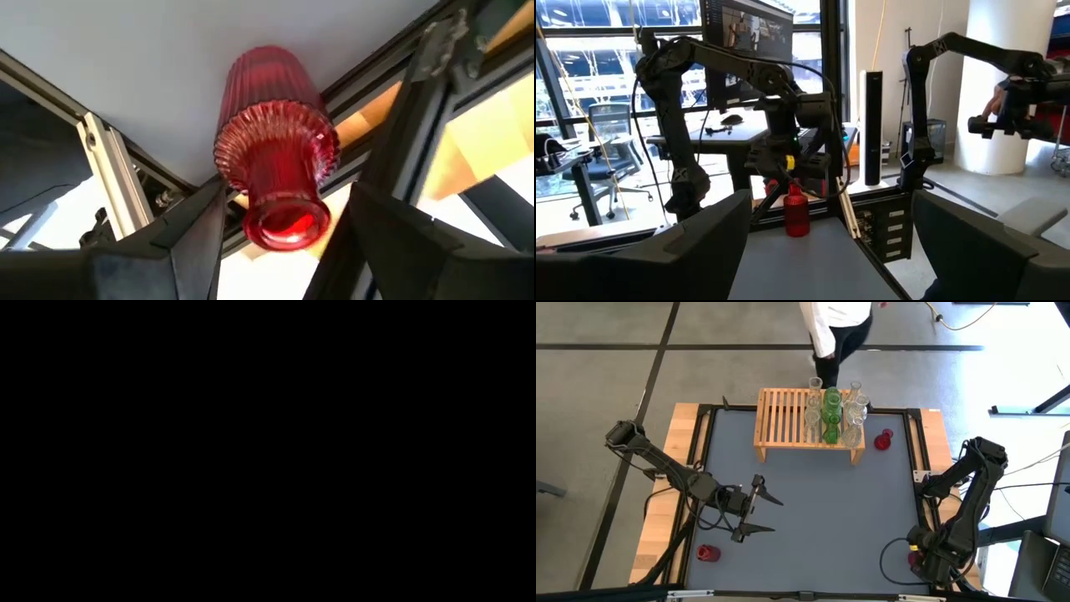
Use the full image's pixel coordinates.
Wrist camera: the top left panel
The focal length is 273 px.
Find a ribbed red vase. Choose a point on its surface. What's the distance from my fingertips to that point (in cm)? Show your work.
Where the fingertips would meet: at (292, 193), depth ≈ 10.9 cm
Ribbed red vase: at (275, 158), depth ≈ 10.8 cm
Forward = object depth - fingertip depth = 10.8 - 10.9 = -0.1 cm
Right of the fingertips ≈ -0.7 cm
Down from the fingertips ≈ -1.4 cm
Straight-line distance = √(forward² + right² + down²) = √((-0.1)² + (-0.7)² + (-1.4)²) = 1.6 cm
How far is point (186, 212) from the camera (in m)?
0.08
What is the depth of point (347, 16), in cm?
17.1
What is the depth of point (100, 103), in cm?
19.7
